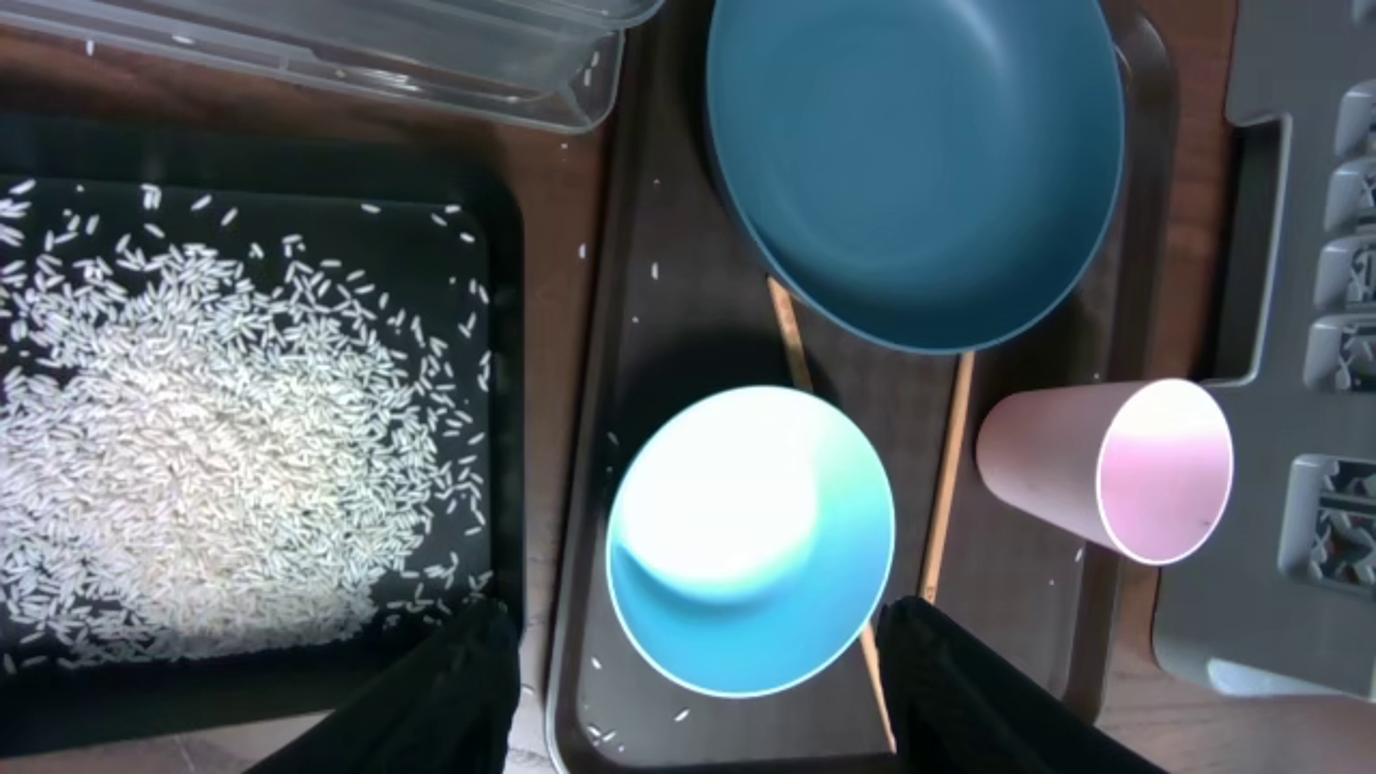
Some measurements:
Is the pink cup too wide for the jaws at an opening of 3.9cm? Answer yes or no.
Yes

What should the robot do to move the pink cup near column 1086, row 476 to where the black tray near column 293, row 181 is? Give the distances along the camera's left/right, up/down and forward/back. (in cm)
Left 30.1cm; up 11.0cm; back 2.5cm

